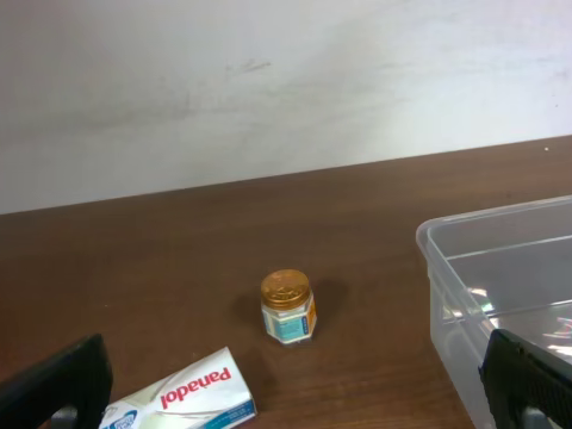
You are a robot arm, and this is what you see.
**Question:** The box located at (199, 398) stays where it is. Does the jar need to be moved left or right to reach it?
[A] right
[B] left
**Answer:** [B] left

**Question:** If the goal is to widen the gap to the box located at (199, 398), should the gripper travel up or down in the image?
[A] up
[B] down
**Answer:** [A] up

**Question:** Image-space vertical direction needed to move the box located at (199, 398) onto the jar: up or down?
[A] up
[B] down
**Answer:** [A] up

